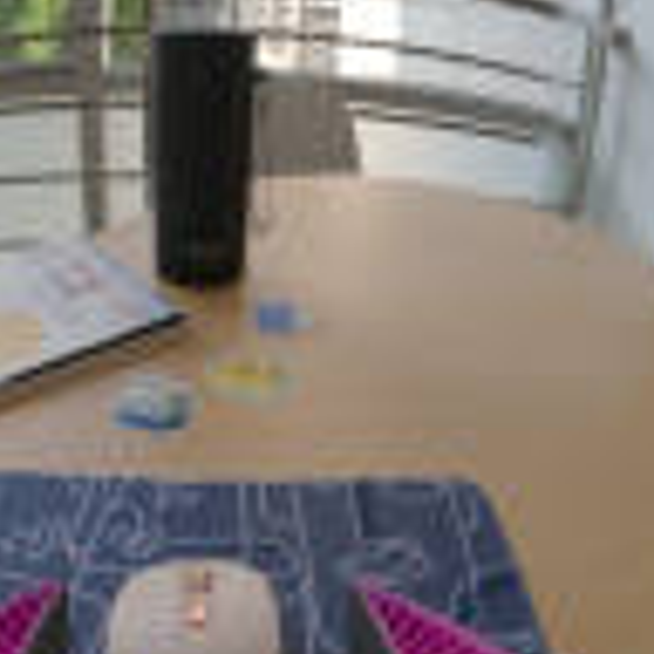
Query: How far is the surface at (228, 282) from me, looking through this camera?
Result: It's 0.51 m away.
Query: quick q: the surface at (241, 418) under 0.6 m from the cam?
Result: Yep.
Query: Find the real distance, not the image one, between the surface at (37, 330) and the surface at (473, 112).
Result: approx 1.68 m
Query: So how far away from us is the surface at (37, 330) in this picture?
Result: Approximately 0.39 m.
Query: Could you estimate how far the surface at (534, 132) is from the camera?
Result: Its depth is about 1.83 m.
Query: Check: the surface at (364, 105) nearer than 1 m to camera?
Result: Nope.
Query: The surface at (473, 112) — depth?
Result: Close to 1.77 m.
